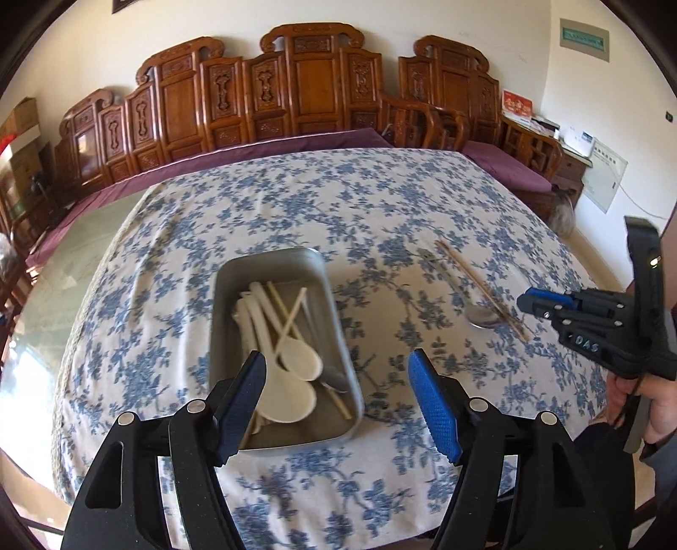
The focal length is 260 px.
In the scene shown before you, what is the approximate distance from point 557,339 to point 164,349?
20.39 inches

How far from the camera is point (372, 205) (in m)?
0.456

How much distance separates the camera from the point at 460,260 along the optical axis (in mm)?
363

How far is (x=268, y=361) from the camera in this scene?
0.783 ft

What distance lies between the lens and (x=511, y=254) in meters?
0.376

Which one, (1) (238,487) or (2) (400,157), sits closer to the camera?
(1) (238,487)

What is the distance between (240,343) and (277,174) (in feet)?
1.416

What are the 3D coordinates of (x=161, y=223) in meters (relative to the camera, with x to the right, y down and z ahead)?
(-0.368, -0.134, 0.440)

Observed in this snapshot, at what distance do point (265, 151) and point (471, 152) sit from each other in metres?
0.944

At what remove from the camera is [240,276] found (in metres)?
0.296

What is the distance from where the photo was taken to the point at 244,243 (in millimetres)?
383

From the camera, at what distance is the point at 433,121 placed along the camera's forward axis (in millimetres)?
696

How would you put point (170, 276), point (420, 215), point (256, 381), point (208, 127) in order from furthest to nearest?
1. point (208, 127)
2. point (420, 215)
3. point (170, 276)
4. point (256, 381)

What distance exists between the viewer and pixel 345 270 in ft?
1.135

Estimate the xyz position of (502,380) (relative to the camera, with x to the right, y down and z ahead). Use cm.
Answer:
(18.3, 10.3, 23.6)

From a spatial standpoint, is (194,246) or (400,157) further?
(400,157)

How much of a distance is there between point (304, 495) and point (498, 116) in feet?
6.224

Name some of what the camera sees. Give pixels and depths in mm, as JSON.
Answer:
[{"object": "silver metal spoon", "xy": [482, 315], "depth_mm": 284}, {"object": "single light wooden chopstick", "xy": [482, 287], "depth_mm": 326}, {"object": "grey rectangular metal tray", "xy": [334, 313], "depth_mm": 241}, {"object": "blue-and-white floral tablecloth", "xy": [296, 202], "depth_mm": 463}]
